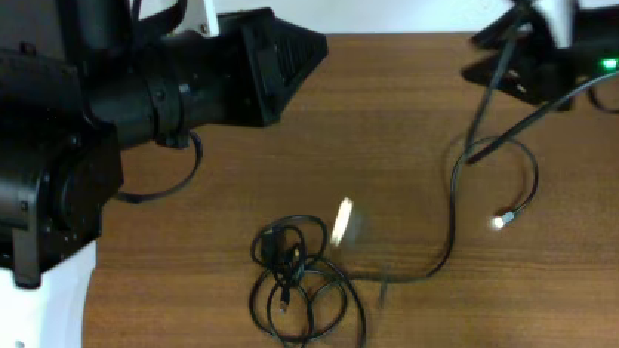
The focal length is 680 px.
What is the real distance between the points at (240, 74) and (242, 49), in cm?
1.6
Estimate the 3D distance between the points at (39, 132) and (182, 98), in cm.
10.2
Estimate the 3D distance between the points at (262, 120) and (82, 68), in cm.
11.4
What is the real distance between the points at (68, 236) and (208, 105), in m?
0.123
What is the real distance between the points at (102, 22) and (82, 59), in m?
0.025
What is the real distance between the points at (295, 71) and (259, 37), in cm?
7.4
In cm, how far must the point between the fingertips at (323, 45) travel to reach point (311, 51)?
1.4
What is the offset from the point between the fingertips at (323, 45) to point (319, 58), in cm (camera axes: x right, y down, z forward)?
-0.3, 1.2, -0.8
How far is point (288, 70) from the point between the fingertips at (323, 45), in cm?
3.6
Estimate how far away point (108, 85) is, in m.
0.365
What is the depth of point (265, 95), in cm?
40.4
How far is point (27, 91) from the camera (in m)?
0.335
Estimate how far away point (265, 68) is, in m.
0.433
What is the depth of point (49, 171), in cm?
30.3
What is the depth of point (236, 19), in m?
0.390
